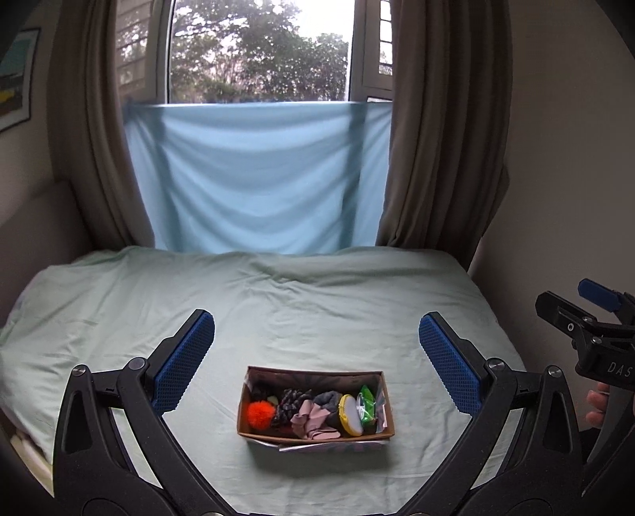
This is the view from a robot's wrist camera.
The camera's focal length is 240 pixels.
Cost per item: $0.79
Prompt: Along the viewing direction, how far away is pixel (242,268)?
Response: 91.4 cm.

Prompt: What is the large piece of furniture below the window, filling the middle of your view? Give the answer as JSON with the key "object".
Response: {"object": "bed"}

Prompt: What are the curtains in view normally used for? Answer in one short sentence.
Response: They are normally used to cover a window to block light and give privacy.

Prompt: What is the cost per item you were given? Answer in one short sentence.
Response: The cost per item is $0.79.

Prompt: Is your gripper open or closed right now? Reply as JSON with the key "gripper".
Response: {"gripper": "open"}

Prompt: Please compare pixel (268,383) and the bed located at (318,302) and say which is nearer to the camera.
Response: Pixel (268,383).

